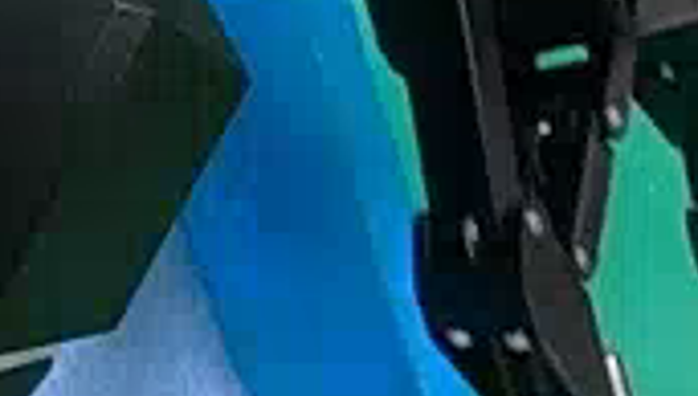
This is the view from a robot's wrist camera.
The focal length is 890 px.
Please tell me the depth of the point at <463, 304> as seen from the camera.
15.1 centimeters
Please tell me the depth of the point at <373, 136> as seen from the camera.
25.5 centimeters
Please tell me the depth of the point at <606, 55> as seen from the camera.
14.8 centimeters
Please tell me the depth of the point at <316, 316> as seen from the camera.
28.4 centimeters
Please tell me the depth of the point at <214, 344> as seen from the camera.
32.1 centimeters
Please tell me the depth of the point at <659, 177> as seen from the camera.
53.2 centimeters
